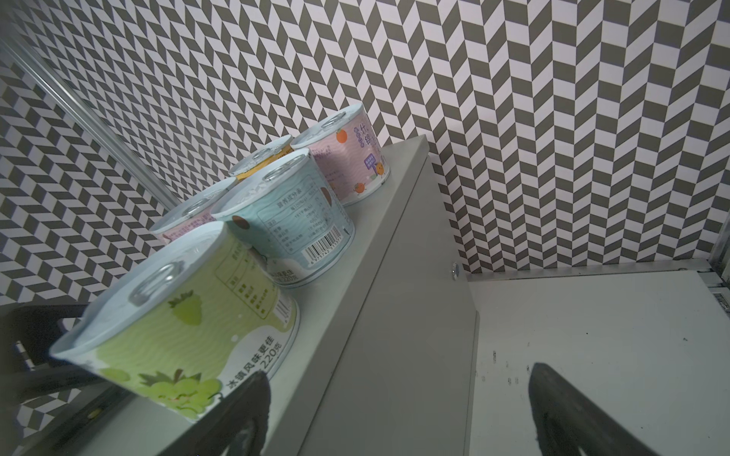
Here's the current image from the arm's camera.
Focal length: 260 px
Operator: How far away from the viewer does the green can near x=177, y=327 sit? A rough figure will do.
Robot: 10 cm
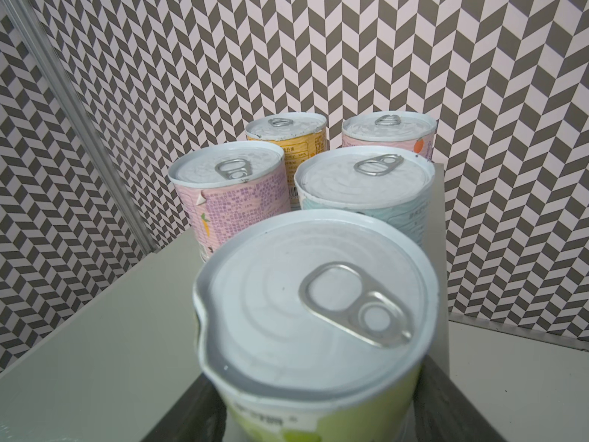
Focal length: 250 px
Operator: How far away from the viewer does the green can near x=315, y=325 sit? A rough figure will do.
Robot: 6 cm
